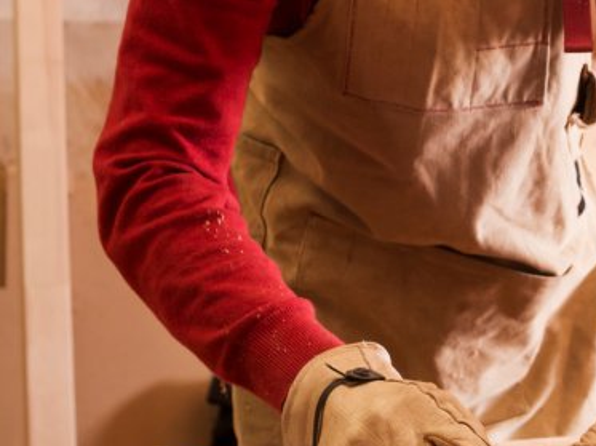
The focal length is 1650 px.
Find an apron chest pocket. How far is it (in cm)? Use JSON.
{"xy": [451, 26], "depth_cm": 149.2}
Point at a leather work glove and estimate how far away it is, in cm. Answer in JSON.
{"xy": [385, 435], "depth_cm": 119.2}
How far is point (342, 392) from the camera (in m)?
1.23
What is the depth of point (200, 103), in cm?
133.8
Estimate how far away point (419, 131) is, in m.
1.56
